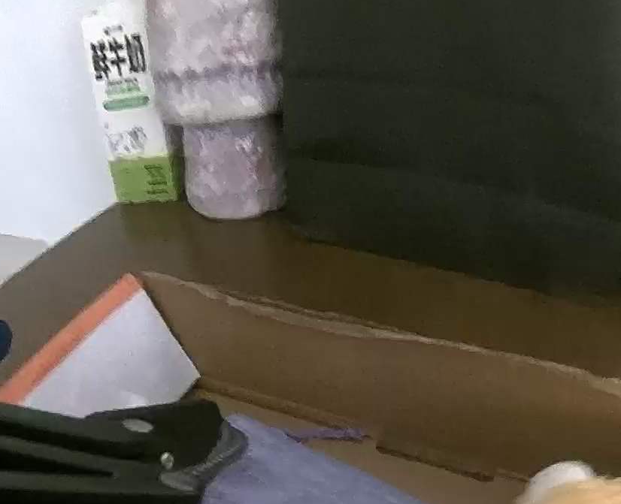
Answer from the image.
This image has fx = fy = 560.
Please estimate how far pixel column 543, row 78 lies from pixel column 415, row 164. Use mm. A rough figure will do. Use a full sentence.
The direct distance between pixel column 543, row 78 and pixel column 415, row 164 works out to 111 mm.
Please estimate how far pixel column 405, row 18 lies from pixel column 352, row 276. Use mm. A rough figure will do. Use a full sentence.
The direct distance between pixel column 405, row 18 and pixel column 352, row 276 works out to 187 mm.
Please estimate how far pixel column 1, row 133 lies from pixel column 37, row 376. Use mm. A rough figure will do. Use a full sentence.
The direct distance between pixel column 1, row 133 and pixel column 37, row 376 works out to 746 mm.
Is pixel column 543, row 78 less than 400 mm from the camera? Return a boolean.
True
